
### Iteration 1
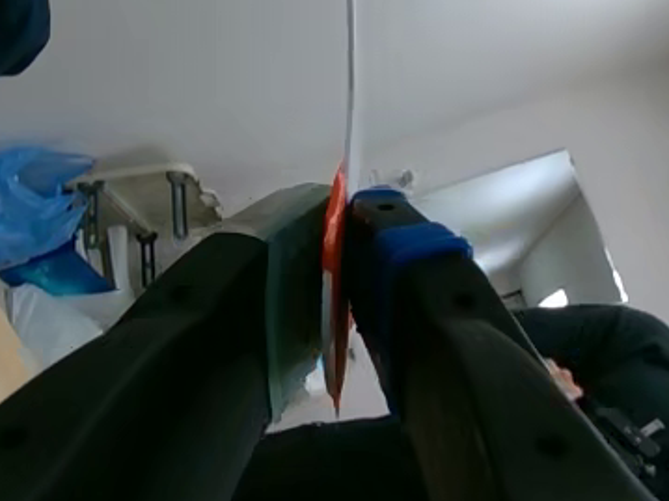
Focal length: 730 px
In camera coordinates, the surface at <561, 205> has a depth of 2.79 metres.

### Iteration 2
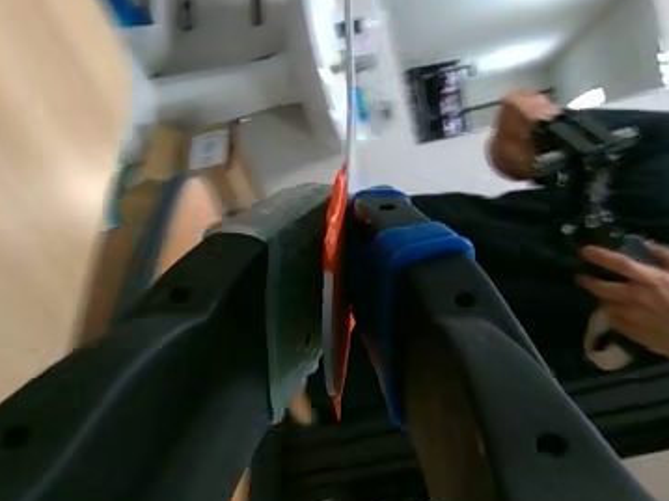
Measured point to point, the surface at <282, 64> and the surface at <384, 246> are 2.25 metres apart.

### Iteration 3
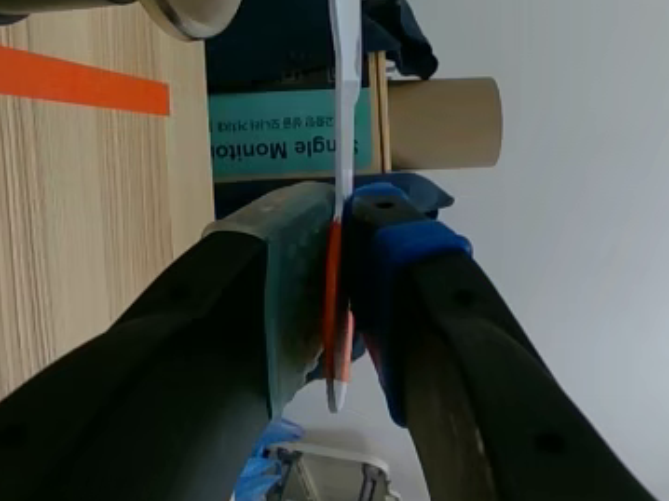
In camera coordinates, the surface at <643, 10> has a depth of 0.96 metres.
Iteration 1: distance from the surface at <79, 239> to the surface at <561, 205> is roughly 1.74 metres
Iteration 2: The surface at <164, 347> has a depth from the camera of 0.08 metres.
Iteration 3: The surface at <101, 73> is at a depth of 0.38 metres.
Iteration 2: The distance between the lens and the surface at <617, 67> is 2.50 metres.
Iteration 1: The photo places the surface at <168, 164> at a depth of 2.15 metres.
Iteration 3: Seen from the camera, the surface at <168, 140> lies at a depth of 0.45 metres.
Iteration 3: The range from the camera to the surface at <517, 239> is 1.37 metres.
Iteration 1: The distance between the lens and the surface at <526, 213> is 2.87 metres.
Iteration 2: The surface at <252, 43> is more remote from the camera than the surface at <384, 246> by 2.36 metres.
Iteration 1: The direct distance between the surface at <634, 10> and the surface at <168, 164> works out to 1.40 metres.
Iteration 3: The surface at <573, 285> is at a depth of 1.45 metres.
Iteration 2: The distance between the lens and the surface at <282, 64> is 2.26 metres.
